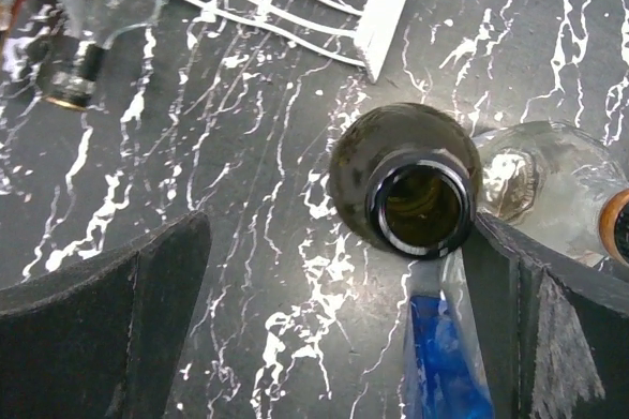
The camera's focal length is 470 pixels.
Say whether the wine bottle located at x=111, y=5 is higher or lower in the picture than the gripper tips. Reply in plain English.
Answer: The wine bottle located at x=111, y=5 is higher in the picture.
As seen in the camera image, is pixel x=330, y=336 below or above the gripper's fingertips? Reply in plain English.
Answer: Pixel x=330, y=336 appears below the gripper's fingertips in the camera image.
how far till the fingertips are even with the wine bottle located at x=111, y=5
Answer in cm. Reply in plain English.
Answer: The axial distance from the jaws to the wine bottle located at x=111, y=5 is 24.3 cm.
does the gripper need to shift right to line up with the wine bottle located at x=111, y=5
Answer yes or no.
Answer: No
